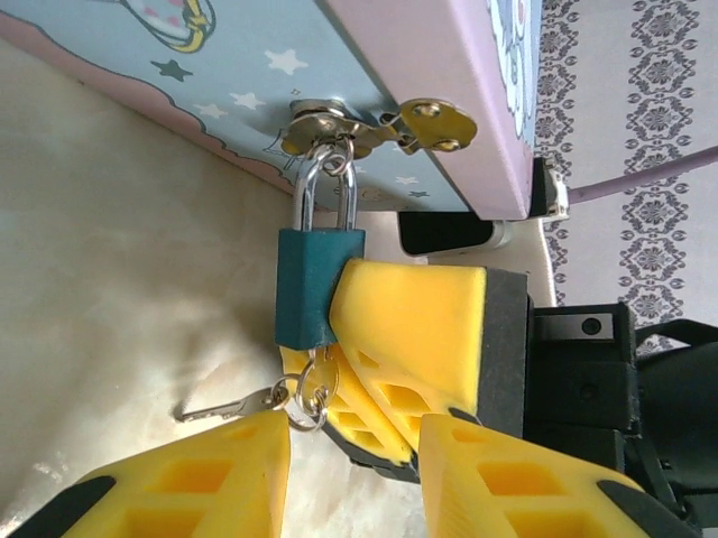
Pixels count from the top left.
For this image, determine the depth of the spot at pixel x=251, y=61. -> The spot at pixel x=251, y=61 sits 7.2 cm from the camera.
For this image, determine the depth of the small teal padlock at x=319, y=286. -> The small teal padlock at x=319, y=286 sits 9.4 cm from the camera.
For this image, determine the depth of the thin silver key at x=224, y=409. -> The thin silver key at x=224, y=409 sits 12.7 cm from the camera.
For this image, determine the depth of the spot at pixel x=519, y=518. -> The spot at pixel x=519, y=518 sits 5.7 cm from the camera.
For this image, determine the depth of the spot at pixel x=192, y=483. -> The spot at pixel x=192, y=483 sits 7.3 cm from the camera.
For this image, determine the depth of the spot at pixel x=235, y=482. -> The spot at pixel x=235, y=482 sits 6.3 cm from the camera.
